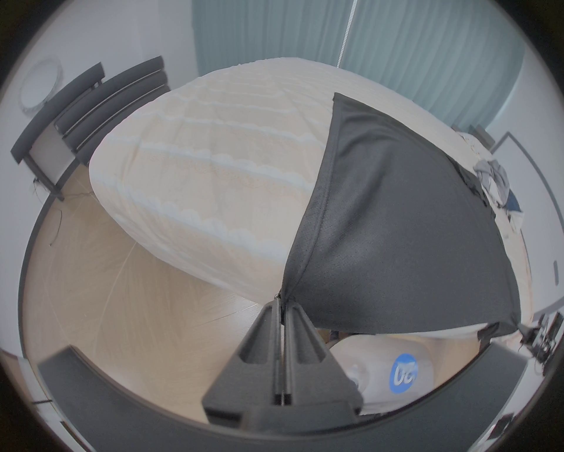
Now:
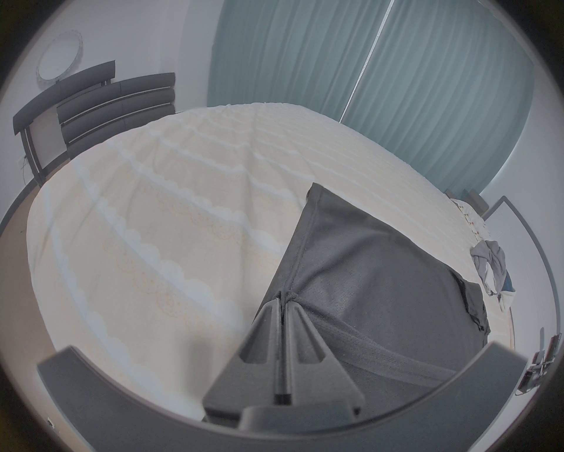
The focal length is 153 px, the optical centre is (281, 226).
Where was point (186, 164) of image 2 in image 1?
[241, 97]
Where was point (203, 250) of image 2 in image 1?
[282, 123]
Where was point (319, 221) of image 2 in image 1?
[340, 113]
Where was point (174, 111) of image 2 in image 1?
[170, 92]
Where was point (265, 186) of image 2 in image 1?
[300, 102]
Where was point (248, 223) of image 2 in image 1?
[300, 114]
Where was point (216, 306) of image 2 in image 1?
[300, 138]
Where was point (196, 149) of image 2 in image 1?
[241, 90]
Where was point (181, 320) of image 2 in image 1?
[284, 144]
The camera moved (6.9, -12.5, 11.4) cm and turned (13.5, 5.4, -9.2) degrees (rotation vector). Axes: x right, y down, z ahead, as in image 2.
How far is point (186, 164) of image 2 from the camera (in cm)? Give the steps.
Match in image 1: (241, 97)
Lens distortion: too large to triangulate
Depth by eye ≈ 19.5 cm
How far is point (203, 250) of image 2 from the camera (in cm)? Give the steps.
Match in image 1: (282, 123)
Lens distortion: too large to triangulate
Depth by eye ≈ 12.4 cm
